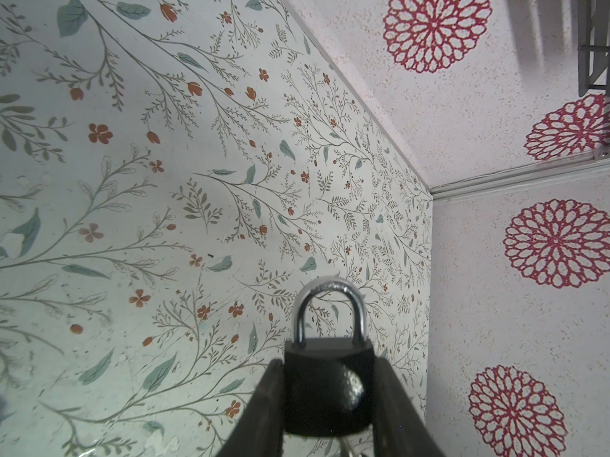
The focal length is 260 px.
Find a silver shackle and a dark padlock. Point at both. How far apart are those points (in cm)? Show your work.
Silver shackle: pixel (328, 283), depth ≈ 9.2 cm
Dark padlock: pixel (328, 365), depth ≈ 8.3 cm
Offset across the image ≈ 2.3 cm
Depth offset = 9.2 - 8.3 = 0.9 cm
Distance = sqrt(offset across the image^2 + depth offset^2) = sqrt(2.3^2 + 0.9^2) = 2.5 cm
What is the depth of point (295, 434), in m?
0.08
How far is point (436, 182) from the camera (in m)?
0.81
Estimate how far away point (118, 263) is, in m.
0.22
